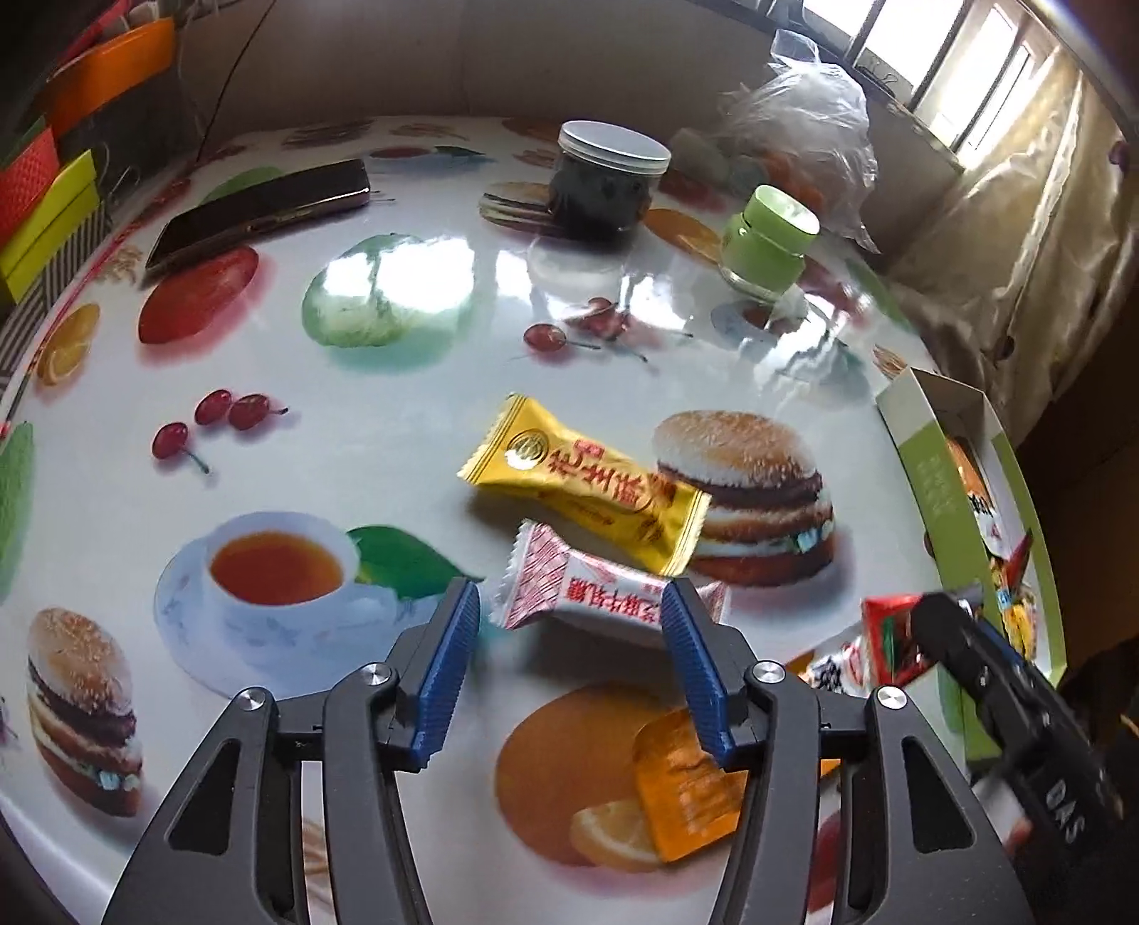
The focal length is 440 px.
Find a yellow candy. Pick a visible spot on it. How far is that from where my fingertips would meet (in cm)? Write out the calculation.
Where the fingertips would meet: pixel (565, 592), depth ≈ 13.1 cm
Yellow candy: pixel (584, 492), depth ≈ 13.6 cm
Forward = object depth − fingertip depth = 13.6 − 13.1 = 0.5 cm
Right of the fingertips ≈ 0.6 cm
Down from the fingertips ≈ -3.0 cm
Distance = √(forward² + right² + down²) = √(0.5² + 0.6² + (-3.0)²) = 3.1 cm
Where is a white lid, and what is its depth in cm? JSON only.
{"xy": [616, 145], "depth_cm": 20.1}
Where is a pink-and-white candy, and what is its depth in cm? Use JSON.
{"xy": [563, 582], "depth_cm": 11.8}
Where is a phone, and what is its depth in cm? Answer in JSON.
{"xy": [258, 212], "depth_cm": 18.7}
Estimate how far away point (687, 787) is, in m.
0.11
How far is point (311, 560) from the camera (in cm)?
12.4
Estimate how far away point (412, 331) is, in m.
0.17
